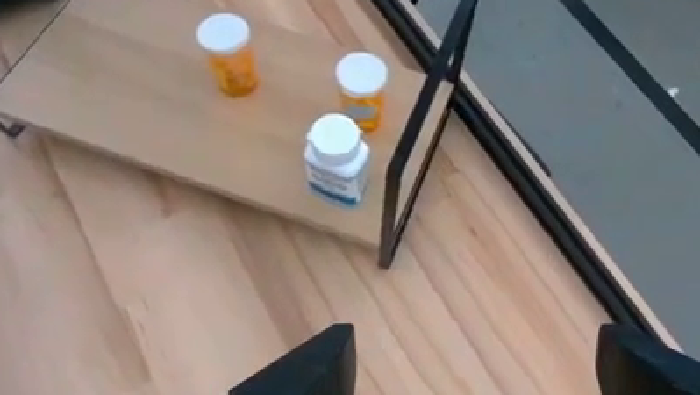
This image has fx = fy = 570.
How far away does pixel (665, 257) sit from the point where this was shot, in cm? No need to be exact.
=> 145 cm
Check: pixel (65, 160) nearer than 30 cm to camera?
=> No
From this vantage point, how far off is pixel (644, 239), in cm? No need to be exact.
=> 148 cm
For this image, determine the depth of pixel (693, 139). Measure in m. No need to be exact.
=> 1.63 m
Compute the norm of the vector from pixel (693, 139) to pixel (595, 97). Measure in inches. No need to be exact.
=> 13 in
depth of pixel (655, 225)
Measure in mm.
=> 1497 mm
